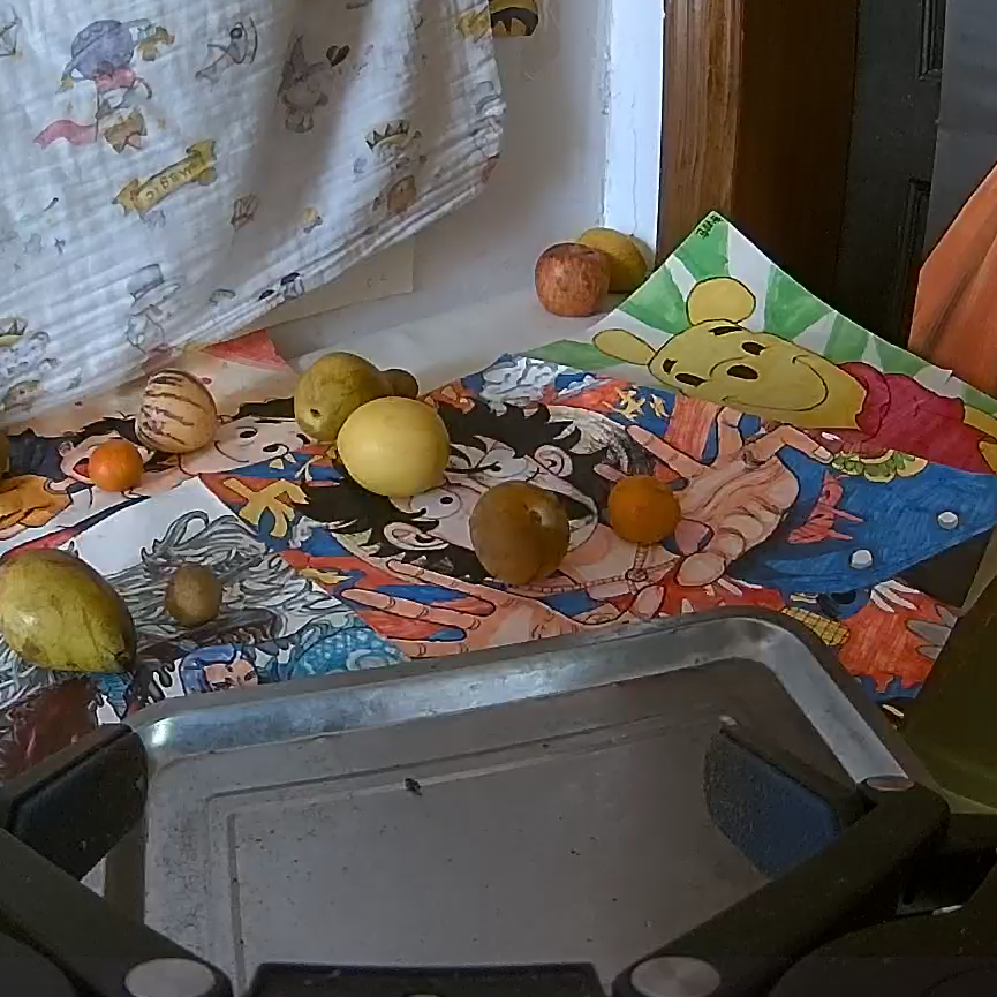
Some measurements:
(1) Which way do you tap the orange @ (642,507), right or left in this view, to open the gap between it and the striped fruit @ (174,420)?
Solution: right
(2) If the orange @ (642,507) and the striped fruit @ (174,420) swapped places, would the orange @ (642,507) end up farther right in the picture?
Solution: no
